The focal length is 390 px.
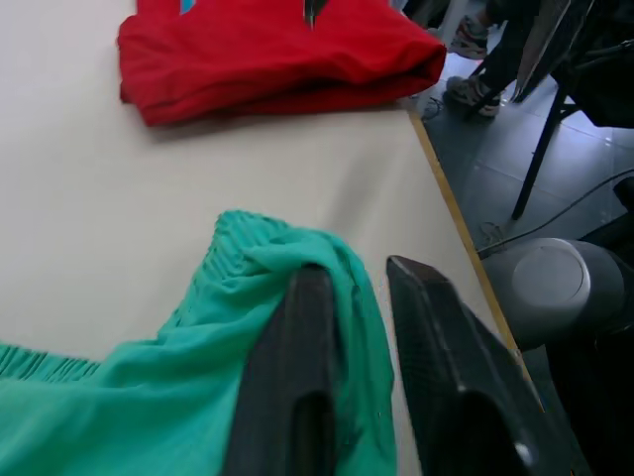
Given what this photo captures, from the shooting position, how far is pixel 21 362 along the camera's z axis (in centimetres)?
13.6

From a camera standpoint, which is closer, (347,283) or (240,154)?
(347,283)

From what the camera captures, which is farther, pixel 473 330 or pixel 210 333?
pixel 210 333

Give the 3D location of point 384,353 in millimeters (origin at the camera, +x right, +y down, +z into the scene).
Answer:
(17, 28, 96)

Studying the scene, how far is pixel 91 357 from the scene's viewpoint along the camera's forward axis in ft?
0.475

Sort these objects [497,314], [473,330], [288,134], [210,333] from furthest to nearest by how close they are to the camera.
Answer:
1. [288,134]
2. [497,314]
3. [210,333]
4. [473,330]

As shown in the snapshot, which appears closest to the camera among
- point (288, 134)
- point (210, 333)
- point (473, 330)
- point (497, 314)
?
point (473, 330)

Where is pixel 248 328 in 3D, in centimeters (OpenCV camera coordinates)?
(-1.9, 2.6, 11.1)

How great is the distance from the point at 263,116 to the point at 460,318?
0.709 ft

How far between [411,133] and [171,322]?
195 millimetres

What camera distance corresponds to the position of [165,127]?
0.782 ft

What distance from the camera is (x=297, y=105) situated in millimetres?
257

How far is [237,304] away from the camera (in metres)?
0.115

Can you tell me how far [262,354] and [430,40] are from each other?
26.3 cm

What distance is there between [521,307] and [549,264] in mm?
48

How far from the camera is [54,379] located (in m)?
0.135

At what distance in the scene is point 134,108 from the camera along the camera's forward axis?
0.246 m

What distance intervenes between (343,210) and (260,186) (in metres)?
0.048

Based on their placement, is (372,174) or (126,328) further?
(372,174)

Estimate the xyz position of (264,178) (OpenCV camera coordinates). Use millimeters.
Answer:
(-29, -33, 220)

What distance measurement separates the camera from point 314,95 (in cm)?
26.0

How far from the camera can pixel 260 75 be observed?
0.787 ft

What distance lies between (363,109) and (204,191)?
129 millimetres
